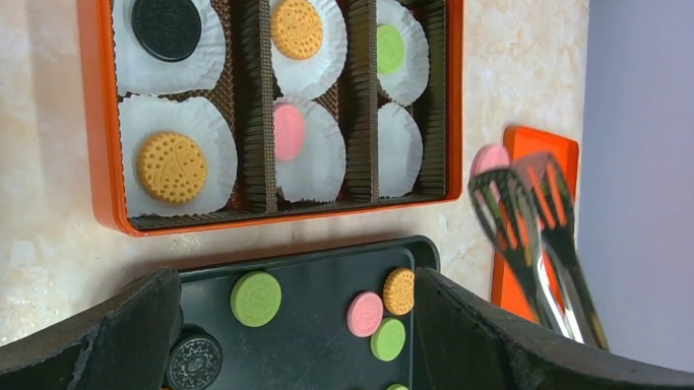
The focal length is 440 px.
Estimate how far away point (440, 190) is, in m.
0.433
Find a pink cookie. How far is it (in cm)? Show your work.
Location: (367, 307)
Edges: (365, 293), (365, 336)
Span in pixels = 336 - 293 = 43 px
Actual span: about 4.5 cm
Distance from the camera = focal length * actual span / span in pixels = 440 * 4.5 / 43 = 46.0 cm
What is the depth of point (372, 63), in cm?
35.8
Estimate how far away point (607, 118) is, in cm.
75.1
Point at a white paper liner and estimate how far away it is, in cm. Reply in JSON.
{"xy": [151, 77], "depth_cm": 29.1}
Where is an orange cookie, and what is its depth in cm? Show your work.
Location: (172, 161)
Edges: (139, 156), (205, 179)
Span in pixels = sqrt((205 - 139)^2 + (179 - 156)^2) = 70 px
Actual span: about 4.7 cm
Distance from the camera = focal length * actual span / span in pixels = 440 * 4.7 / 70 = 29.5 cm
